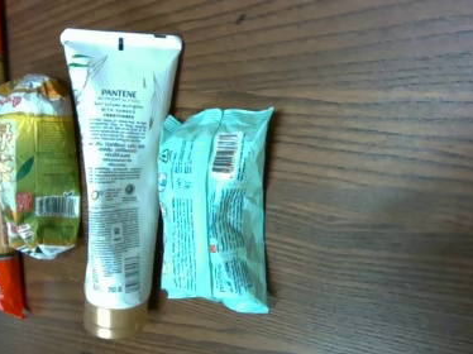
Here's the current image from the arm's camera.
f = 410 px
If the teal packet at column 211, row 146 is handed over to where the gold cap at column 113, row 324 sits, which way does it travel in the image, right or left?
left

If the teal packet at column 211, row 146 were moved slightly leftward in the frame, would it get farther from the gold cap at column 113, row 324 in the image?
no

